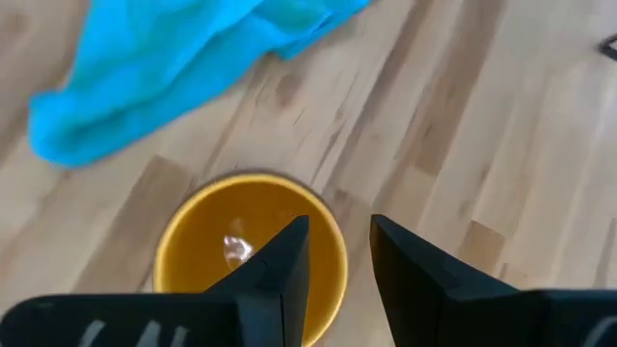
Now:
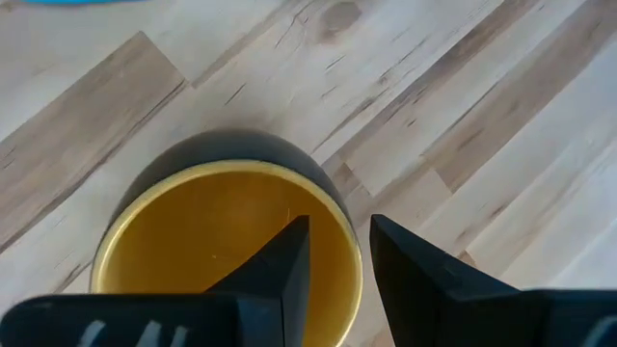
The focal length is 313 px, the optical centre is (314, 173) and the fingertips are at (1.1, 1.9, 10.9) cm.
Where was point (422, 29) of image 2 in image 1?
[352, 69]
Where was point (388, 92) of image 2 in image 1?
[347, 122]
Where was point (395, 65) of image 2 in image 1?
[344, 100]
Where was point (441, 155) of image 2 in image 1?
[411, 151]
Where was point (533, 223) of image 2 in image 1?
[521, 174]
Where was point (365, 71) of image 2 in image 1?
[323, 115]
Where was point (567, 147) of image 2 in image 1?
[514, 102]
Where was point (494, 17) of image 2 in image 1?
[401, 41]
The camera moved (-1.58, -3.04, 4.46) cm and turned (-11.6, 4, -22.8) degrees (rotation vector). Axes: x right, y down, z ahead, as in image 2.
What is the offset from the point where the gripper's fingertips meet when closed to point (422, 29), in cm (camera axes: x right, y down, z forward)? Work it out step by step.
Match in image 1: (352, 69)
Lens distortion: small
Corrected for the turn = (352, 69) rotated by (11.6, -4, 22.8) degrees = (386, 17)
Disparity in x = 386 - 422 = -36 px
Pixels from centre = 386 - 314 = 72 px
Depth = (focal length · move right - pixels from centre · move ahead) / disparity = (313 · (-1.58) - 72 · 4.46) / (-36) = (-494.54 - 321.12) / (-36) = -815.66 / (-36) = 22.7 cm
Right of the camera ≈ 7.9 cm
Down from the camera ≈ -10.6 cm
Offset = (right, down, depth) - fingertips = (7.9, -10.6, 22.7) - (1.1, 1.9, 10.9) = (6.8, -12.5, 11.8) cm
Would closing now pinch that exact spot? no
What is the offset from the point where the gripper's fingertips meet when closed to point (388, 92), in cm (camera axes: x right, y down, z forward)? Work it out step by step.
Match in image 1: (347, 122)
Lens distortion: small
Corrected for the turn = (347, 122) rotated by (11.6, -4, 22.8) degrees = (357, 70)
Disparity in x = 357 - 388 = -31 px
Pixels from centre = 357 - 314 = 43 px
Depth = (focal length · move right - pixels from centre · move ahead) / disparity = (313 · (-1.58) - 43 · 4.46) / (-31) = (-494.54 - 191.78) / (-31) = -686.32 / (-31) = 22.1 cm
Right of the camera = (x - centre x) · depth / focal length = (388 - 314) · 22.1 / 313 = 5.2 cm
Down from the camera = (y - centre y) · depth / focal length = (92 - 173) · 22.1 / 313 = -5.7 cm
Offset = (right, down, depth) - fingertips = (5.2, -5.7, 22.1) - (1.1, 1.9, 10.9) = (4.1, -7.6, 11.2) cm
Would closing now pinch that exact spot? no
